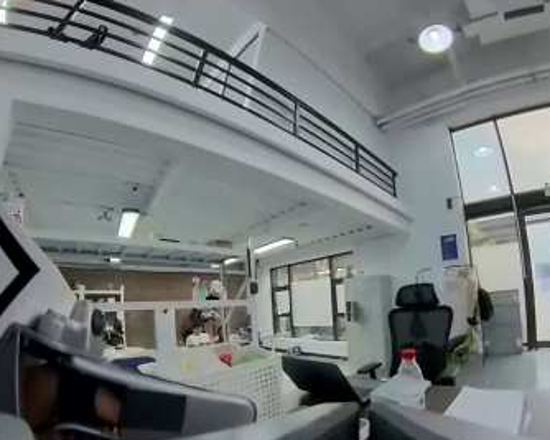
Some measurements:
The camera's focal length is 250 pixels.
Of the white basket at column 241, row 378 and the bottle at column 405, row 378, the lower depth value goes to the bottle.
In this photo, of the spot at column 170, row 201 and the spot at column 368, row 234, the one closer to the camera is the spot at column 170, row 201.
From the spot at column 368, row 234 to the bottle at column 405, row 378 it is 15 ft.
The z-distance from the camera to the spot at column 480, row 188 is 11 ft.
The depth of the spot at column 213, row 173 is 8 ft.
In this image, the depth of the spot at column 433, row 73 is roughly 14 ft.
The spot at column 480, row 188 and the white basket at column 241, row 378 are 15 ft apart.
The spot at column 372, row 60 sits 14 ft from the camera.
